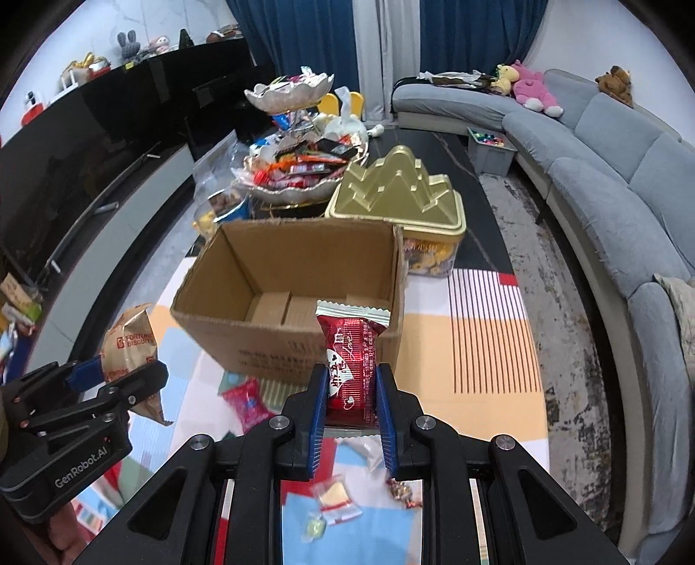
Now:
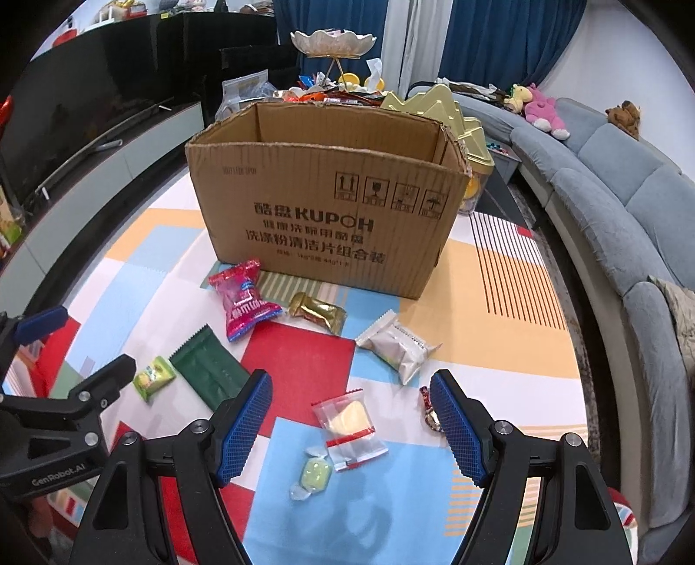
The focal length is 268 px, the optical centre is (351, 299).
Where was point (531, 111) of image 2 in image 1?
[521, 91]
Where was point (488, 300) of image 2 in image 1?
[456, 380]
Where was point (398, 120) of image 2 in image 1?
[351, 228]
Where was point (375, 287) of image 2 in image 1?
hidden
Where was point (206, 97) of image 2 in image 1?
[192, 135]
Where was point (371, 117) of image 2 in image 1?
[325, 229]
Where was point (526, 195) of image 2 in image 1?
[527, 184]
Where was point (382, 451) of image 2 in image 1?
[359, 512]
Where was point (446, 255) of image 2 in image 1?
[418, 337]
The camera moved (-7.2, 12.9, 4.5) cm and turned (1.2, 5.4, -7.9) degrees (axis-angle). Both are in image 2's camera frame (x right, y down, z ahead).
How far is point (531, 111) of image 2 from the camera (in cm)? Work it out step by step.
Same point in image 1: (521, 91)
Lens distortion: too large to triangulate
Depth by eye ≈ 141.9 cm
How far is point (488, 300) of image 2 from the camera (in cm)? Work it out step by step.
Same point in image 1: (456, 380)
Lens distortion: too large to triangulate
Depth by eye ≈ 29.2 cm
